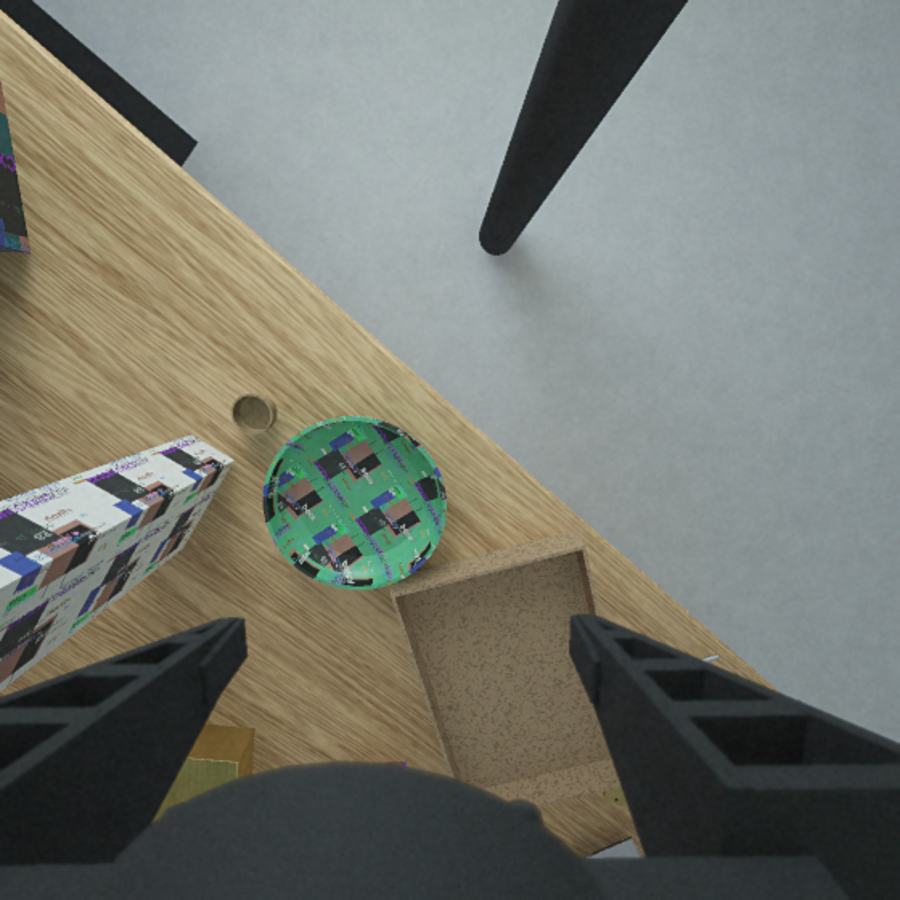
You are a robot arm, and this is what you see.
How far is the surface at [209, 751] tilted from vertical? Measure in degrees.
1
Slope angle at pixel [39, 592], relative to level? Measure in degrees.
90
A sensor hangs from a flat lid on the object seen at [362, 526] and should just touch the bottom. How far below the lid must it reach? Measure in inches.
0.8
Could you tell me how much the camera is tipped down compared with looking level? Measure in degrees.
77
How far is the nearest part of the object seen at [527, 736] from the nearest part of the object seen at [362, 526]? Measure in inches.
0.2
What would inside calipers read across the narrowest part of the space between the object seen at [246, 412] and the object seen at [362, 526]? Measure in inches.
0.7
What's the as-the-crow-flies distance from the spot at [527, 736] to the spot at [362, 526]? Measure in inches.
10.0
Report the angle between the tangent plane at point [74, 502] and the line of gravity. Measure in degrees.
0
